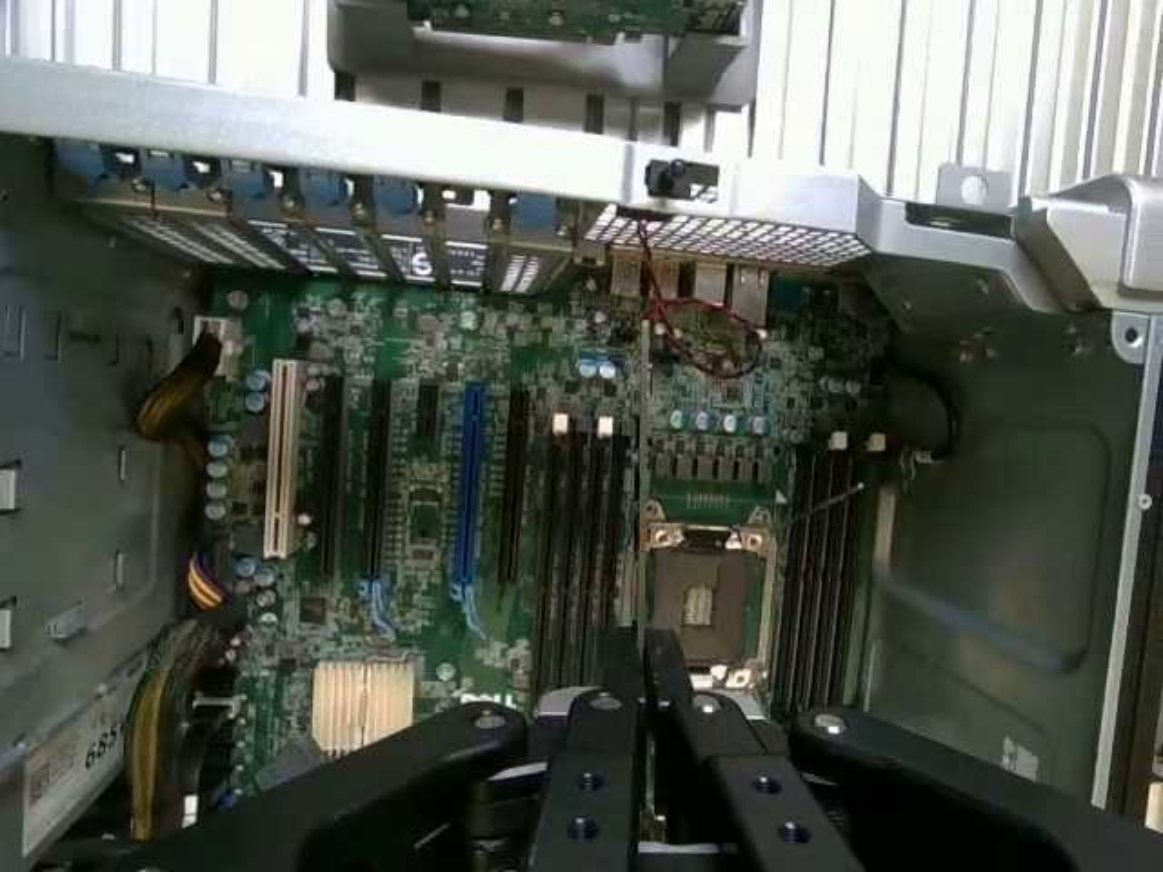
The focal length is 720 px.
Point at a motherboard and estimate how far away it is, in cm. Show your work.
Position in the image: (458, 482)
Endpoints: (200, 534), (854, 534)
Apparent span = 854 - 200 = 654 px
Actual span ≈ 31.2 cm
Depth = focal length · actual span / apparent span = 720 · 31.2 / 654 = 34.3 cm
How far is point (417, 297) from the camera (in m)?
0.325
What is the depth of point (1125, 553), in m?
0.221
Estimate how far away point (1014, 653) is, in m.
0.273
